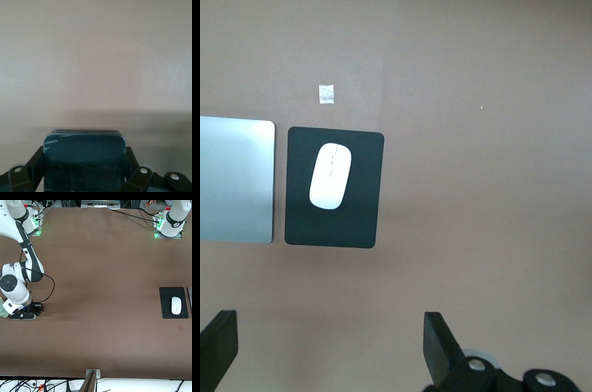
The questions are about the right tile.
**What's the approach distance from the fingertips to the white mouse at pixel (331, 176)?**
37.1 cm

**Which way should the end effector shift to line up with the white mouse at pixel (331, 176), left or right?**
left

